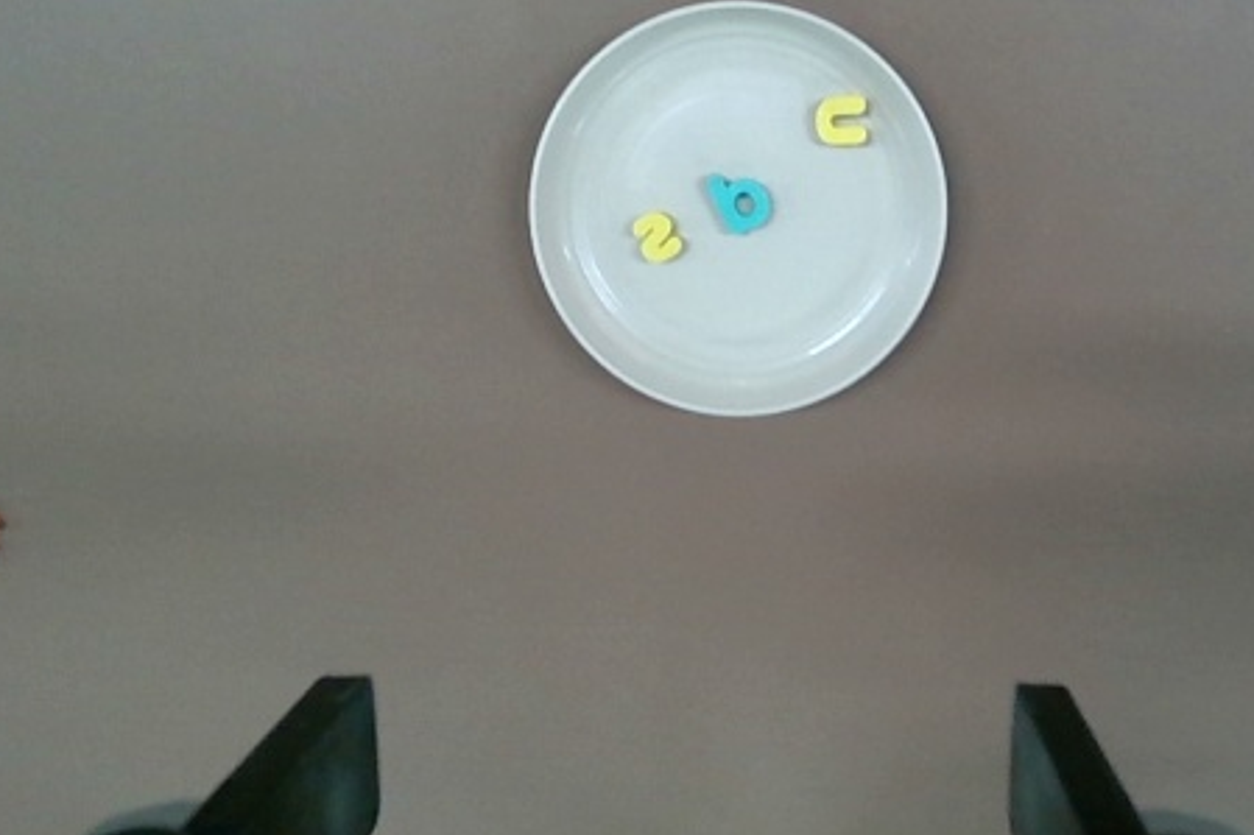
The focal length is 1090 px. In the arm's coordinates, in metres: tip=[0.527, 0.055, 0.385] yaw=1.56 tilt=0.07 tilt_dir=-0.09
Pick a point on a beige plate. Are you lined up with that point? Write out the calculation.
Beige plate: pixel (769, 325)
Spot straight below the gripper: (750, 290)
Gap right in the image ~ 0.009 m
Gap up in the image ~ -0.018 m
Image right, in the arm's axes = (cos(yaw), sin(yaw)) = (cos(1.56), sin(1.56)) = (0.011, 1.000)
Image up, in the arm's axes = (-sin(yaw), cos(yaw)) = (-1.000, 0.011)
Move = gap right * image right + gap up * image up = 0.009 * (0.011, 1.000) + (-0.018) * (-1.000, 0.011) = (0.018, 0.009) m
Goal = tip + move = (0.527, 0.055) + (0.018, 0.009) = (0.545, 0.064) m
Distance to move = sqrt(0.018**2 + 0.009**2) = 0.02012 m
Lined up (within 0.02 m)? 0.02012 >= 0.02, so no
